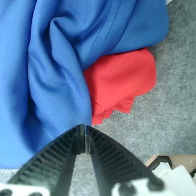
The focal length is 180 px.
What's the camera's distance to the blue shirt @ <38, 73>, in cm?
14 cm

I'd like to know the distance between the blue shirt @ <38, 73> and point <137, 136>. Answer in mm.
141 mm

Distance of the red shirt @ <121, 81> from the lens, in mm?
162 mm

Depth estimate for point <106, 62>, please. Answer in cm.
16 cm

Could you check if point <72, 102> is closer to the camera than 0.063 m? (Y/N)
N

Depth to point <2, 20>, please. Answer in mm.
128 mm

